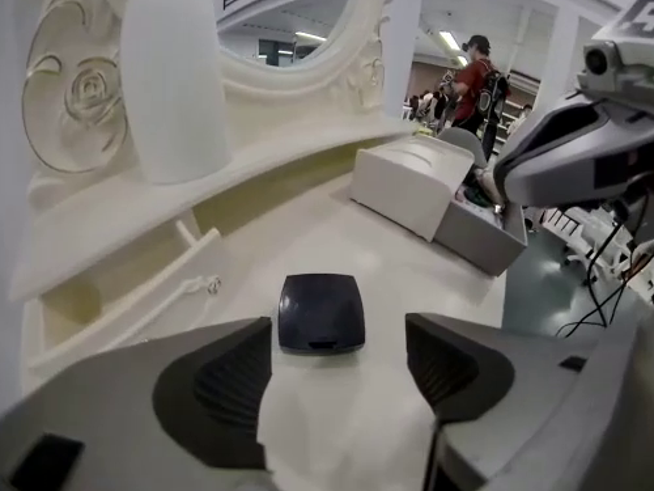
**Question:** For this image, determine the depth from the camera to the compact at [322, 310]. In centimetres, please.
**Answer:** 14.6 centimetres.

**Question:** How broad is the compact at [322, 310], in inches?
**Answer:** 2.6 inches.

